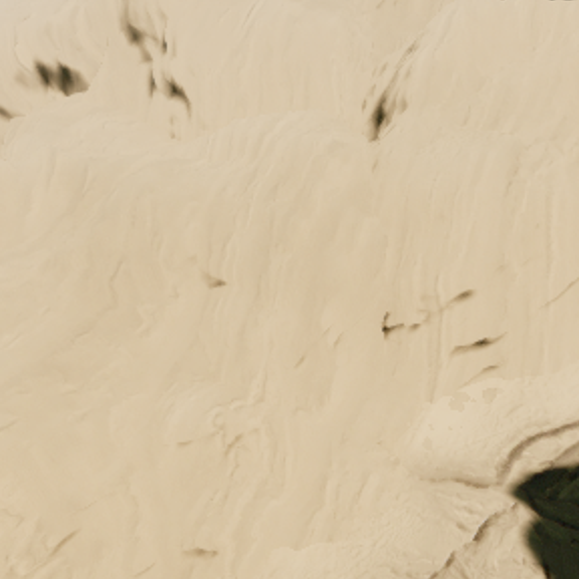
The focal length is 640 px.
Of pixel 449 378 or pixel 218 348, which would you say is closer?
pixel 218 348

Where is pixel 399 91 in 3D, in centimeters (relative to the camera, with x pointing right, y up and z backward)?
(591, 1046, -3785)

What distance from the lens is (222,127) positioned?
124ft

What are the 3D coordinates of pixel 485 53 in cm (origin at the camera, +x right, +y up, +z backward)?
(1070, 1258, -3865)

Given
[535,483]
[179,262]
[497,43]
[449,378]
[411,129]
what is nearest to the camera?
[535,483]

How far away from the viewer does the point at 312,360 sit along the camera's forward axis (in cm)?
2884

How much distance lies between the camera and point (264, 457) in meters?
27.0

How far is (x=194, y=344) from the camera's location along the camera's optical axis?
93.4 ft

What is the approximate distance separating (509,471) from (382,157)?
16.3 metres

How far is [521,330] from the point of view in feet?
105

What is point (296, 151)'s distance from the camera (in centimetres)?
3141

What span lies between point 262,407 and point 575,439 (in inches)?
547

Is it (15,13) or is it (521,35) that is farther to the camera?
(15,13)

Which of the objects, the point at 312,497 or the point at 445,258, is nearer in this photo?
the point at 312,497

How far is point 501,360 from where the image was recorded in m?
32.0

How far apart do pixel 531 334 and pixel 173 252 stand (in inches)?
697

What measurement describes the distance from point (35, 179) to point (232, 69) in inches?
525

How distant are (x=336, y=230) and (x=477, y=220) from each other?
6.44 m

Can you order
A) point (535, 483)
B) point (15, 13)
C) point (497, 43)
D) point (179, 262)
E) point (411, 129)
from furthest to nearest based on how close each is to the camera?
point (15, 13), point (497, 43), point (411, 129), point (179, 262), point (535, 483)

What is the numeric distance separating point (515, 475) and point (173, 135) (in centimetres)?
2723

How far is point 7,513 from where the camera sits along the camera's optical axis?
2200 centimetres

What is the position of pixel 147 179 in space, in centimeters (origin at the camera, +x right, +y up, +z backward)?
(-651, 475, -3022)

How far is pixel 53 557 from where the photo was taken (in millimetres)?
23116
